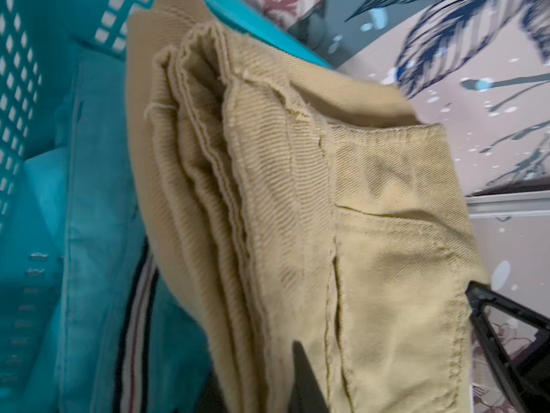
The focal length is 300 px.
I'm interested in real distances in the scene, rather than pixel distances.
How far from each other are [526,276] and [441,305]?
62.2 cm

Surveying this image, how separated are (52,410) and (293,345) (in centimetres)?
16.4

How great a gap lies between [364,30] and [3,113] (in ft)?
1.082

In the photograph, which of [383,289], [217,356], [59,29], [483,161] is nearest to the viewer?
[217,356]

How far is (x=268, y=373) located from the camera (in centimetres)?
7.4

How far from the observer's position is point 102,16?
158 mm

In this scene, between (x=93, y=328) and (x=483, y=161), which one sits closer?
(x=93, y=328)

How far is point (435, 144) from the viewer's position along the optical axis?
0.226 metres

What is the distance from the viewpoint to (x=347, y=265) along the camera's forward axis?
0.639ft

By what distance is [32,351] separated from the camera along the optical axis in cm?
17.9

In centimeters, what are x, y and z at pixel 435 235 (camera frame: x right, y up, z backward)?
(11.1, -1.8, -21.9)

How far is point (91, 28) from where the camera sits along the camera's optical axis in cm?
16.2

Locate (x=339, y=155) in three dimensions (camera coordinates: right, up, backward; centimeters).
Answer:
(4.0, 3.1, -19.4)

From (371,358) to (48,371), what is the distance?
187mm

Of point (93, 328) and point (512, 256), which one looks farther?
point (512, 256)

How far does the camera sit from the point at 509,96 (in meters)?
0.427

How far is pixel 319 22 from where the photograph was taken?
320 millimetres

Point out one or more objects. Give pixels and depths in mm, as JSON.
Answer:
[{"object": "blue pants", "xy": [98, 244], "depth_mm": 164}]
